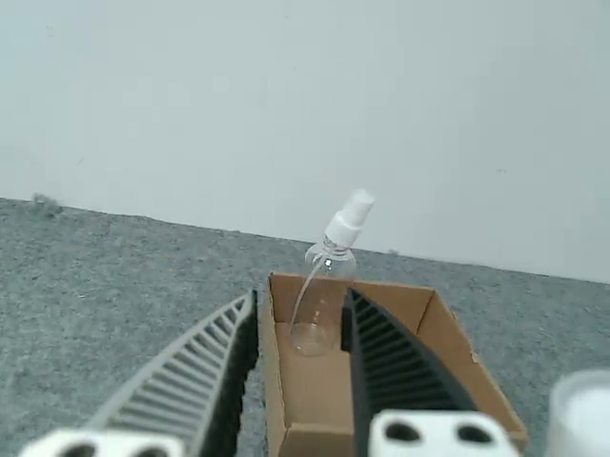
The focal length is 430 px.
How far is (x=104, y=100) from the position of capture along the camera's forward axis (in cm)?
46.2

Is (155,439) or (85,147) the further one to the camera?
(85,147)

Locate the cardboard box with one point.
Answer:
(281, 401)

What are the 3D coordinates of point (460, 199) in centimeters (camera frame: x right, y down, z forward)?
(20.3, -4.2, 55.5)

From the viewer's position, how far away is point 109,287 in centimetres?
38.8

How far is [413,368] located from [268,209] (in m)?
0.45

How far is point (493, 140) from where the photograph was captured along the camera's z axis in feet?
1.69

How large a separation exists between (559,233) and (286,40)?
442 mm

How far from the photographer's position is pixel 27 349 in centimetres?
32.1

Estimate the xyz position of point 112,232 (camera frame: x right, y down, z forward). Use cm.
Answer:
(-20.2, 0.1, 45.8)

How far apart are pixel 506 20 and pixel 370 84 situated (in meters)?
0.15

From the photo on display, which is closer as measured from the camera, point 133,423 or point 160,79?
point 133,423

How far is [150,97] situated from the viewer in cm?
46.0

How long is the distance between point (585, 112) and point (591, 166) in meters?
0.07

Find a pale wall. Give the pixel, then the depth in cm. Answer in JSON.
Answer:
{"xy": [305, 95], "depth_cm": 46.8}

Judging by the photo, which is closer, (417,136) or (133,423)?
(133,423)

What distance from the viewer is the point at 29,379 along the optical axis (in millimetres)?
303

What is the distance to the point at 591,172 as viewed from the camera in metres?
0.54

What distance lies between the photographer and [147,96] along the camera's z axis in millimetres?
459
